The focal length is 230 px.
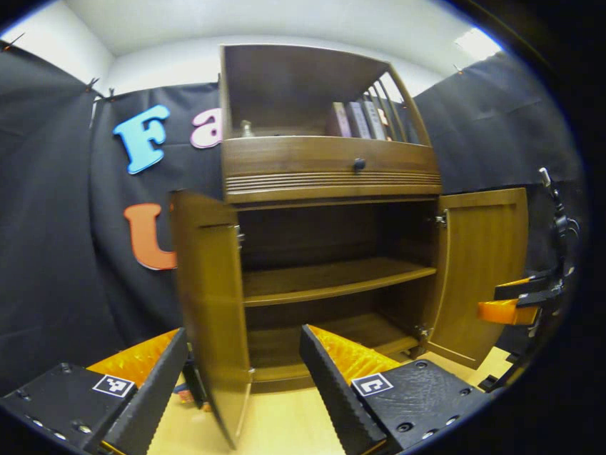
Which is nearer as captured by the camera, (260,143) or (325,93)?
(260,143)

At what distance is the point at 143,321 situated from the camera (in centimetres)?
68.6

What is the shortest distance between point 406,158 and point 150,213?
0.853m

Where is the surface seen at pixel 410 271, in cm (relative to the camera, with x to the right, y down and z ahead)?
(28.6, 12.4, 53.9)

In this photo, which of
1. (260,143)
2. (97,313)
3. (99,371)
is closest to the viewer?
(99,371)

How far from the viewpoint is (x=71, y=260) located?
44.8 centimetres

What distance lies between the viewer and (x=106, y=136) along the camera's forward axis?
0.617 meters

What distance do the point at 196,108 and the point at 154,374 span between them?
3.432ft

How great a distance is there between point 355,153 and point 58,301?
3.130ft

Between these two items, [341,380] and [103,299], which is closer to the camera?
[341,380]

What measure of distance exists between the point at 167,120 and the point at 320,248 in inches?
33.59

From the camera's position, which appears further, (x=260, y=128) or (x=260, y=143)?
(x=260, y=128)

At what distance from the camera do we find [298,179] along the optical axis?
416 millimetres

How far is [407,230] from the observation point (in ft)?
2.162

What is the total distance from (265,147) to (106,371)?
16.99 inches

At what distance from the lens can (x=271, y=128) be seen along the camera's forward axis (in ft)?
2.517

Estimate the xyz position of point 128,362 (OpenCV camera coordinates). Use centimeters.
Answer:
(-8.1, 7.9, 6.9)

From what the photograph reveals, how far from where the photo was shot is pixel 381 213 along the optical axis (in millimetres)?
810

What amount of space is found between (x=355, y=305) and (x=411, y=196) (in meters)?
0.545

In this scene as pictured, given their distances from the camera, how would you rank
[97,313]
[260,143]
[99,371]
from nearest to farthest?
[99,371] → [260,143] → [97,313]

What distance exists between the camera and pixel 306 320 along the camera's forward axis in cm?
77.2

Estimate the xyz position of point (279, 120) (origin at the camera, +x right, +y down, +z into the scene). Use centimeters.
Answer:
(-6.7, -45.8, 77.4)

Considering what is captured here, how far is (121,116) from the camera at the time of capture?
0.648 meters
